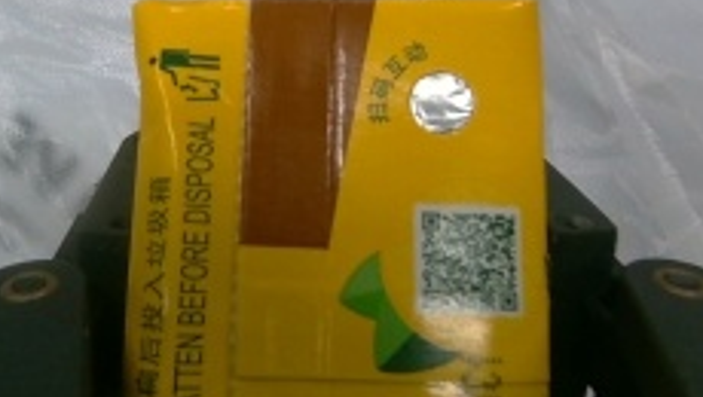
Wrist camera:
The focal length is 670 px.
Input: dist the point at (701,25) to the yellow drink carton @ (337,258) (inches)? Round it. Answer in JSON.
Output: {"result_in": 6}
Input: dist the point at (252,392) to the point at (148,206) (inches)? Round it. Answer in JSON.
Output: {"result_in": 1}
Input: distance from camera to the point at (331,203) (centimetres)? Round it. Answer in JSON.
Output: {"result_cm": 7}
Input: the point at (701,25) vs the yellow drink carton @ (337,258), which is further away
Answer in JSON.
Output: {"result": "point at (701,25)"}
